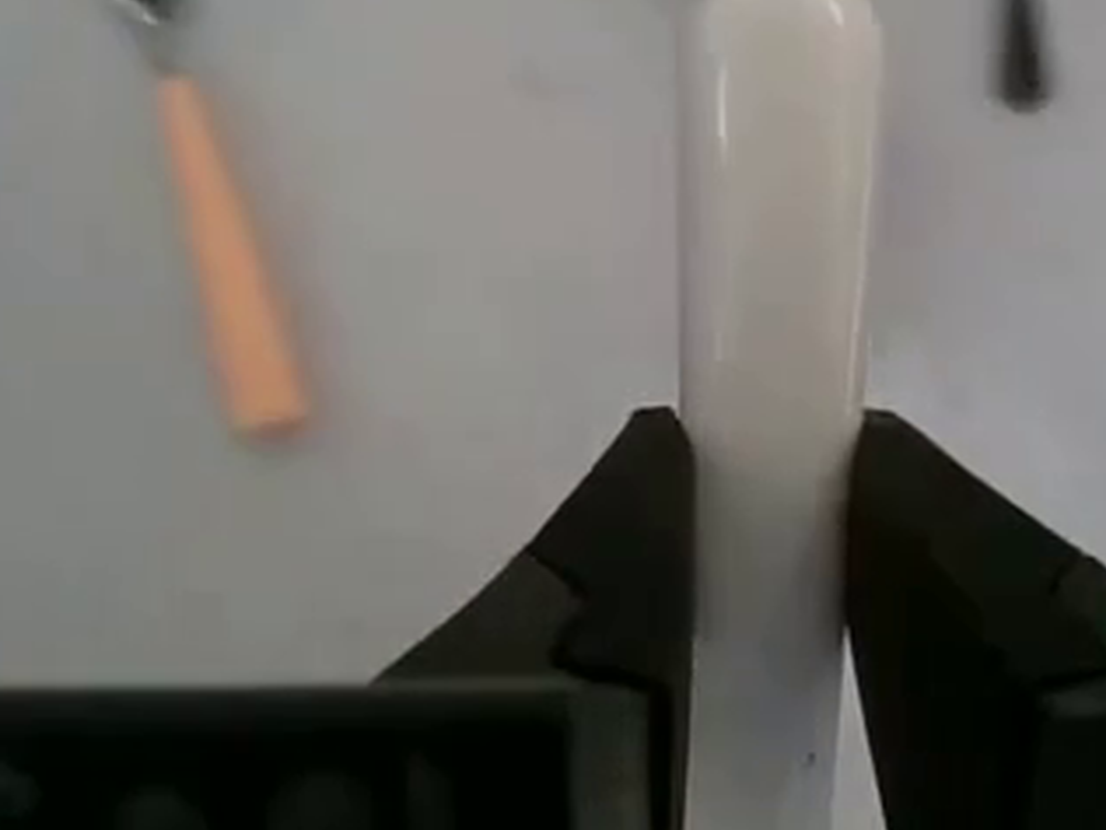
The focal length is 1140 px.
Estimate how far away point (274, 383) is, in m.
0.293
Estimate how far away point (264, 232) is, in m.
0.324
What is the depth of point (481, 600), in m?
0.069
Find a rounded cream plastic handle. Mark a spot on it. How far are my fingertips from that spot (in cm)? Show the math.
Where the fingertips would meet: at (771, 461), depth ≈ 10.9 cm
Rounded cream plastic handle: at (782, 57), depth ≈ 8.1 cm
Forward = object depth − fingertip depth = 8.1 − 10.9 = -2.8 cm
Right of the fingertips ≈ -0.2 cm
Down from the fingertips ≈ -3.4 cm
Distance = √(forward² + right² + down²) = √((-2.8)² + (-0.2)² + (-3.4)²) = 4.4 cm
